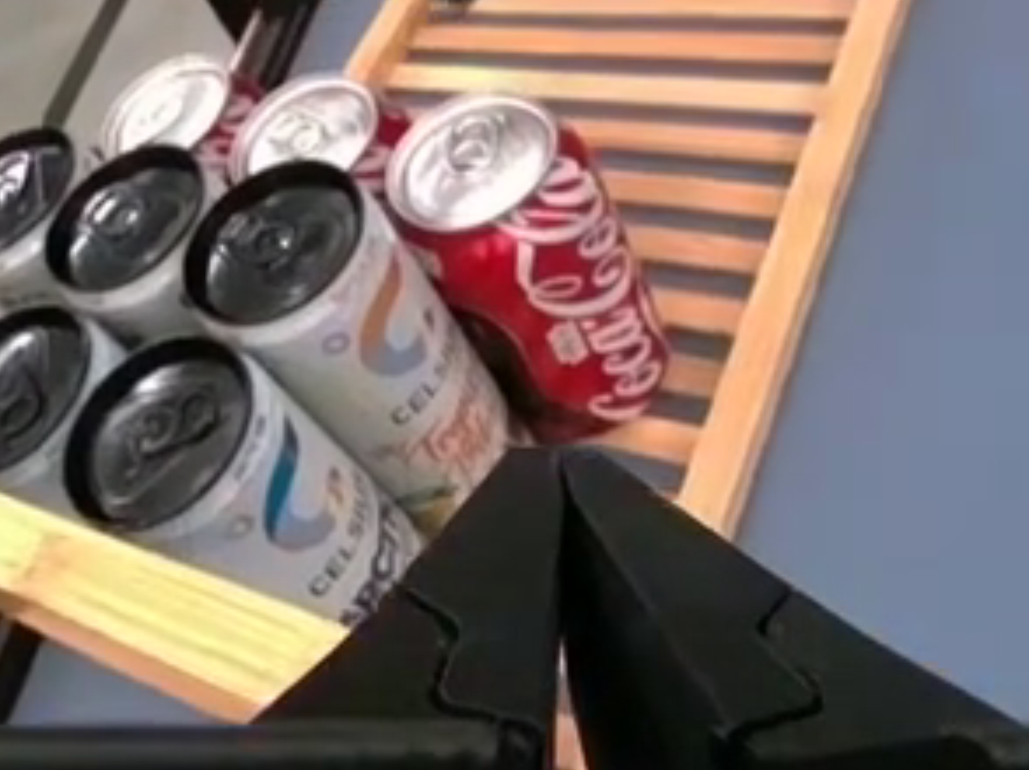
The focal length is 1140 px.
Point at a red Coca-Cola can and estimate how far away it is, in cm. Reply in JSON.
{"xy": [498, 201], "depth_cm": 33.4}
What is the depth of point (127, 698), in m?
0.436
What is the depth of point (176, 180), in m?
0.342
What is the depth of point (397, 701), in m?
0.060
